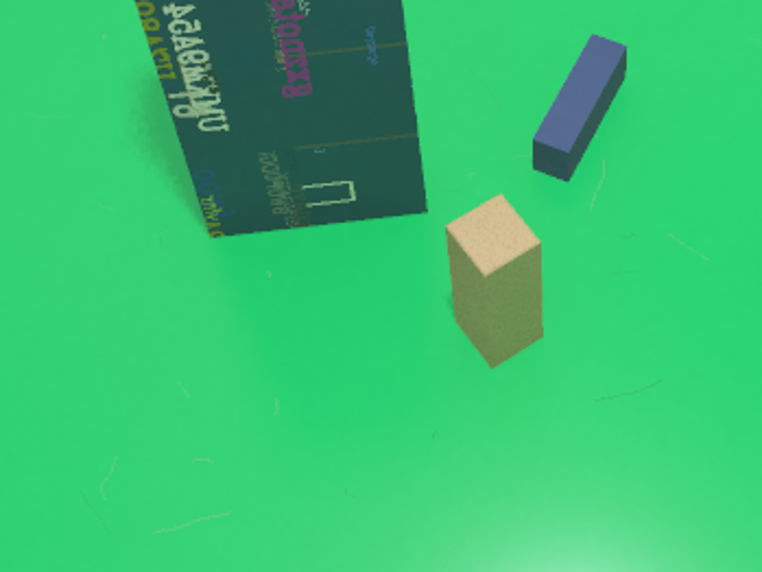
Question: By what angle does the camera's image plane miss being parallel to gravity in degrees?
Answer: ~60 degrees

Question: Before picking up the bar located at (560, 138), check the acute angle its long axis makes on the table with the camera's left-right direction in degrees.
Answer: ~62 degrees

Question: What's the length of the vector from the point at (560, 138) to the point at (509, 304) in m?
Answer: ~0.102 m

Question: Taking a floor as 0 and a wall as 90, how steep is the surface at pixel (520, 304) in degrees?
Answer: ~90 degrees

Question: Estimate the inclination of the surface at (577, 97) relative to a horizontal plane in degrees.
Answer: ~0 degrees

